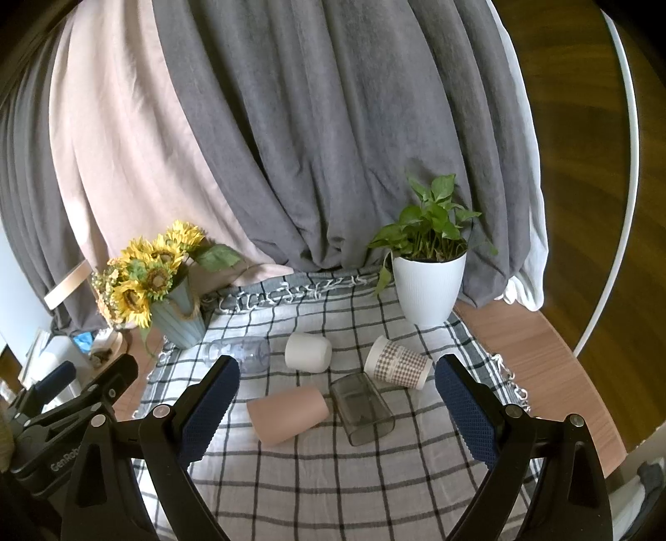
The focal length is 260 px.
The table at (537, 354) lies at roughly 35.5 cm from the camera.
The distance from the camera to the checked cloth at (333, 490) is 25.3 cm.
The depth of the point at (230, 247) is 55.1 cm.
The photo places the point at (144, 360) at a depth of 50.6 cm.
